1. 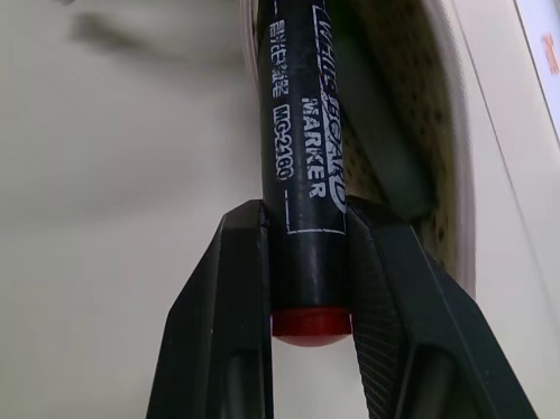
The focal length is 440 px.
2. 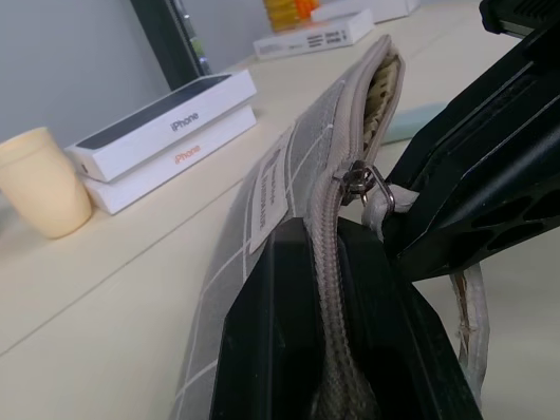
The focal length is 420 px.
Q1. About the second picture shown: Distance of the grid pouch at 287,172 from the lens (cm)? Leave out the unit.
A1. 13.3

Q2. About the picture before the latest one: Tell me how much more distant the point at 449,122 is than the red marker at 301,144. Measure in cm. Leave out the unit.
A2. 2.9

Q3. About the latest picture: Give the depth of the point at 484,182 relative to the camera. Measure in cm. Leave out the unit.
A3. 7.9

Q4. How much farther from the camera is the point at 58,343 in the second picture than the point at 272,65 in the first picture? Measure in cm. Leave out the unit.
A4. 13.0

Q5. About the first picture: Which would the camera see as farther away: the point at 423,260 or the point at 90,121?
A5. point at 90,121

